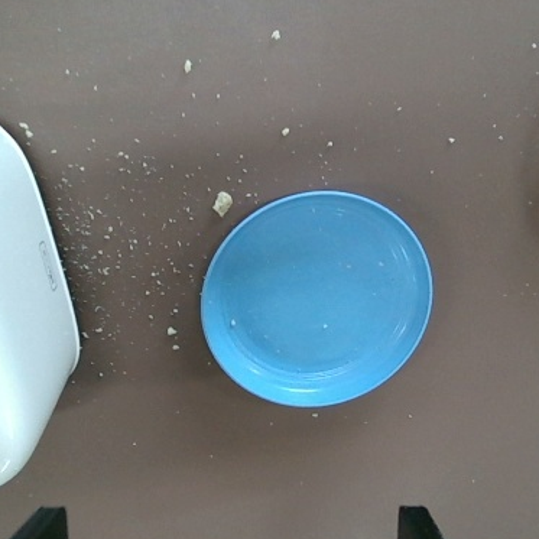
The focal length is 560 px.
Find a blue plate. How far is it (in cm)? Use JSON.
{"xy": [318, 286], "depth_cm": 48.7}
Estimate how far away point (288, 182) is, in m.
0.453
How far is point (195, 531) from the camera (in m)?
0.588
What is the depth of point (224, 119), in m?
0.428
